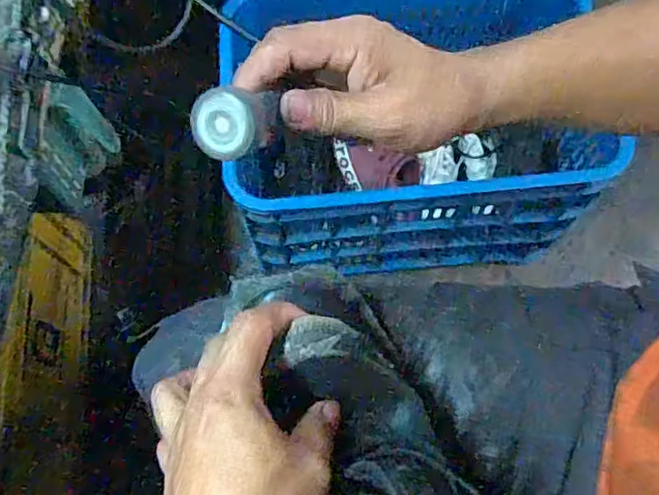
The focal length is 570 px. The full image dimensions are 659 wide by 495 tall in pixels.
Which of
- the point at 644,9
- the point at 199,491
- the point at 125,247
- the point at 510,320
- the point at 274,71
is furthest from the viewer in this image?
the point at 125,247

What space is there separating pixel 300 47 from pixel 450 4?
0.666 m

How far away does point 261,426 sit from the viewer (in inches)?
9.70

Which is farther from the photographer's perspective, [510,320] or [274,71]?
[510,320]

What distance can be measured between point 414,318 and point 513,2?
2.159 ft

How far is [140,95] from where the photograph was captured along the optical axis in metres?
0.542

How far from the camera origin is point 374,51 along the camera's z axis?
0.972 feet

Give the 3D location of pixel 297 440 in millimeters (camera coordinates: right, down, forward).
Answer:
(-15, 90, 260)

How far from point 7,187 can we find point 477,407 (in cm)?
37.3

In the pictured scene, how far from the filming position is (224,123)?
9.75 inches

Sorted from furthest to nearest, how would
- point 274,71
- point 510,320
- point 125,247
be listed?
1. point 125,247
2. point 510,320
3. point 274,71

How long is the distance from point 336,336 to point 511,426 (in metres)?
0.149

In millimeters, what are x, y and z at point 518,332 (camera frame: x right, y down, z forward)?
(132, 60, 401)

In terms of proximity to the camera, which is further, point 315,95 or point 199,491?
point 315,95

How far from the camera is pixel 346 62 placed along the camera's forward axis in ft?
0.967

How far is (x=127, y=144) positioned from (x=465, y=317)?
1.110ft

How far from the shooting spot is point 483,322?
1.331 feet

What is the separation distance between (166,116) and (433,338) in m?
0.343

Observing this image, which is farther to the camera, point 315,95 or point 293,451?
point 315,95

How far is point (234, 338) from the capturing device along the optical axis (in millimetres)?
274

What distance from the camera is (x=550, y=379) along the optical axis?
1.259 ft

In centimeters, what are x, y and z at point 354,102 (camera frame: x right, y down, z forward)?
(1.3, -7.6, 29.9)

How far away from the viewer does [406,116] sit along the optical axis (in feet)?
0.991
